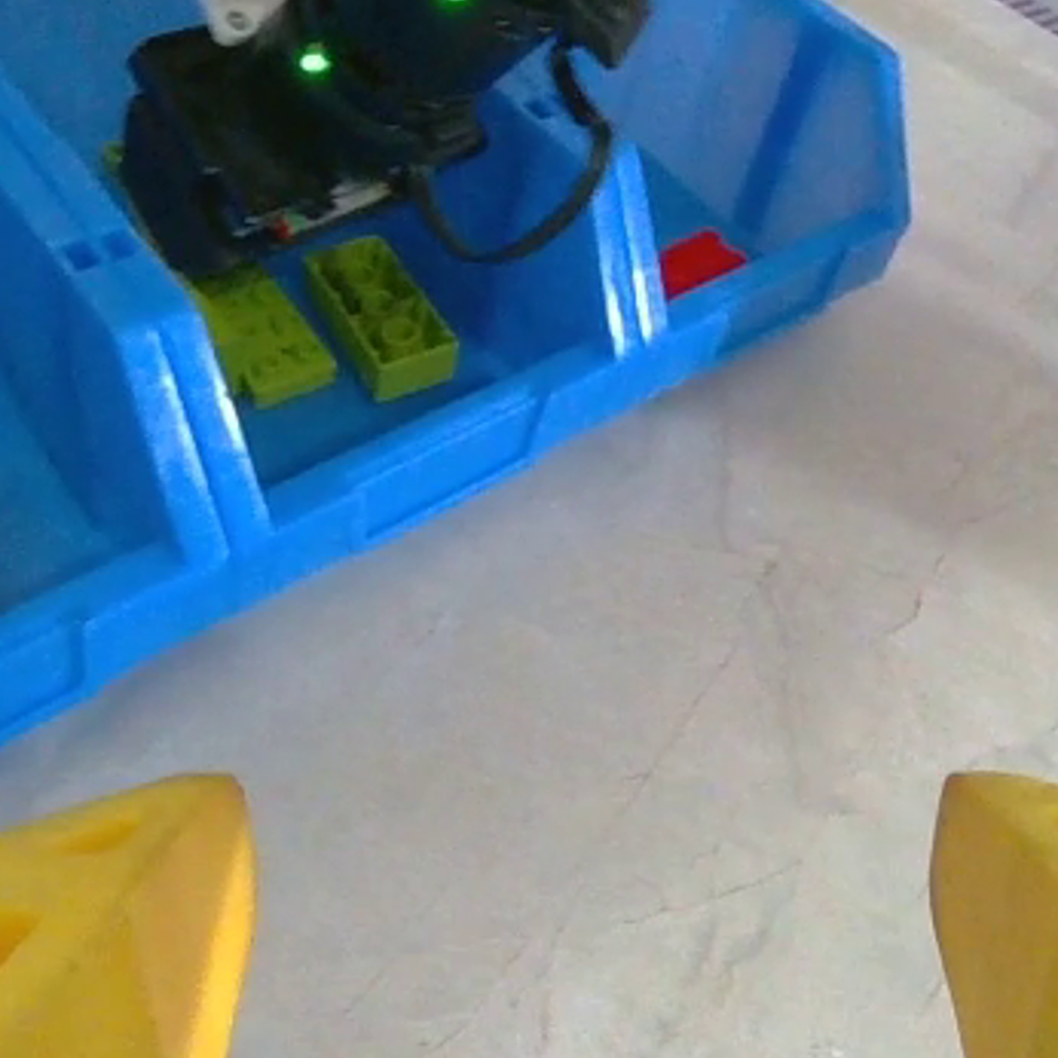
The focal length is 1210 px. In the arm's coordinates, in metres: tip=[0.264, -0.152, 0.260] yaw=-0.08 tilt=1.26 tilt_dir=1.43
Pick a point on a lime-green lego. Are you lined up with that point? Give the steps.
Lime-green lego: pixel (392, 331)
Going straight down, the gripper lands: below the picture
Offset right in the picture ≈ -0.030 m
Offset up in the picture ≈ 0.287 m
Picture right, in the arm's axes = (cos(yaw), sin(yaw)) = (cos(-0.08), sin(-0.08)) = (0.997, -0.080)
Picture up, in the arm's axes = (-sin(yaw), cos(yaw)) = (0.080, 0.997)
Move = offset right × picture right + offset up × picture up = -0.030 × (0.997, -0.080) + 0.287 × (0.080, 0.997) = (-0.007, 0.289) m
New position = tip + move = (0.264, -0.152) + (-0.007, 0.289) = (0.257, 0.137) m
Length of the move = √((-0.007)² + 0.289²) = 0.289 m
Lined up (within 0.02 m)? 0.289 ≥ 0.02, so no
